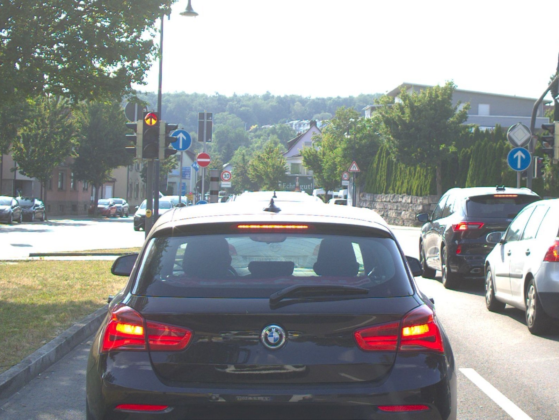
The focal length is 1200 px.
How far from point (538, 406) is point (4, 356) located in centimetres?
430

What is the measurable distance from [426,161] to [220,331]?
188 feet

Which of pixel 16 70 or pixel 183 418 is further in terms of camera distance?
pixel 16 70

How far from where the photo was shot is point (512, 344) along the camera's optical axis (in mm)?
12007

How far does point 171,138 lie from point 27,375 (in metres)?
20.3

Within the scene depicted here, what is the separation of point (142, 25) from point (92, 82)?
4.56 feet

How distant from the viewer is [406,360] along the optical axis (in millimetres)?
5165

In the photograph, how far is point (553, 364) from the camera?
1079cm

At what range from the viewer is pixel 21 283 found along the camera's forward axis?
60.0 ft

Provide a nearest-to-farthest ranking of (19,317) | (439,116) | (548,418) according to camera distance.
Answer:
(548,418), (19,317), (439,116)

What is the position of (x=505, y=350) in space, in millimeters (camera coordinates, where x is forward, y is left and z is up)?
(11688, -2204, -1361)

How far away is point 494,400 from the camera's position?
8.88 m

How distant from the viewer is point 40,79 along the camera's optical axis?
16.1 metres

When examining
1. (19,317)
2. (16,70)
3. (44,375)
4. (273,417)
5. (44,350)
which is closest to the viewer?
(273,417)

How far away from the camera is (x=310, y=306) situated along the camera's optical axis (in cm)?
517

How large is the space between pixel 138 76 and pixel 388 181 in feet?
206

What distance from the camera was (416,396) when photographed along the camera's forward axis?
510 cm

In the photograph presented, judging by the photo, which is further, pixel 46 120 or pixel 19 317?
pixel 46 120

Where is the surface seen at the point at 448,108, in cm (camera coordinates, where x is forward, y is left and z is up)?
(6233, -878, 522)

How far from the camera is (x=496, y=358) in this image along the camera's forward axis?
11.1m

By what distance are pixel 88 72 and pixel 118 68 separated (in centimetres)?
141

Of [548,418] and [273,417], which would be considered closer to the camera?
[273,417]

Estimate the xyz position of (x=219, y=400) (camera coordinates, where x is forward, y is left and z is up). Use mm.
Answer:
(5104, 257, -807)
